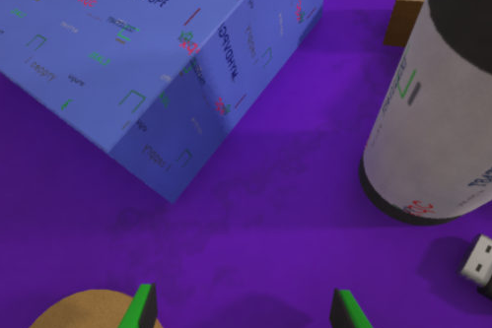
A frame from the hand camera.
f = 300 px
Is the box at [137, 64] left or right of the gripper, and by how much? That's 5 centimeters to the left.
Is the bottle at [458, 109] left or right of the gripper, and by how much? That's 5 centimeters to the right.
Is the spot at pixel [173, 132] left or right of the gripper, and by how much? That's 3 centimeters to the left.
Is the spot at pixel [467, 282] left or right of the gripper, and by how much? That's 10 centimeters to the right.
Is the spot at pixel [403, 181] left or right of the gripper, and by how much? That's 6 centimeters to the right.
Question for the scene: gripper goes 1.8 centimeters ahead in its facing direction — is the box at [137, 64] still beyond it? yes
